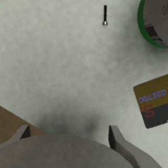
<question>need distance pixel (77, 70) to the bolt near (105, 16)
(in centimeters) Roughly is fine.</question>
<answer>It's about 6 centimeters.</answer>
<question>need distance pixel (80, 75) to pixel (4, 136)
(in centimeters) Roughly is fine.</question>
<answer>It's about 111 centimeters.</answer>
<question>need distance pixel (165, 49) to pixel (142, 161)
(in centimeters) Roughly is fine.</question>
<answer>It's about 11 centimeters.</answer>
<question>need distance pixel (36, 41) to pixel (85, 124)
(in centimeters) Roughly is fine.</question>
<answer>It's about 10 centimeters.</answer>
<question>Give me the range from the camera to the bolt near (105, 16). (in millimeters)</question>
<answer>It's about 132 millimeters away.</answer>
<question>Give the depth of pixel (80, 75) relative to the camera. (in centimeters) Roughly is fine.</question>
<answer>Around 15 centimeters.</answer>
